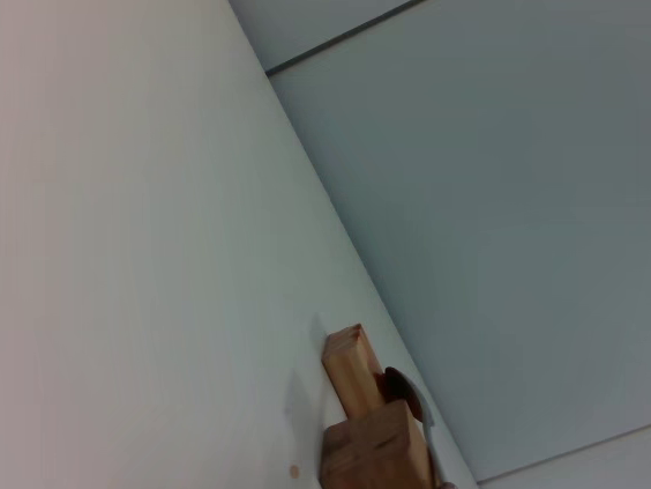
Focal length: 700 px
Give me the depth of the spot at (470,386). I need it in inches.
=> 22.4 inches
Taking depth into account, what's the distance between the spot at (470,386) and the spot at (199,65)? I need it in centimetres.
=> 38.1 centimetres
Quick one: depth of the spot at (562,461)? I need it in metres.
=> 0.607 metres
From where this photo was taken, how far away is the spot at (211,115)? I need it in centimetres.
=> 26.8 centimetres
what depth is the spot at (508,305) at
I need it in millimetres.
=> 533 millimetres
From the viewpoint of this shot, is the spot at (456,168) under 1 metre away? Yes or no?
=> yes
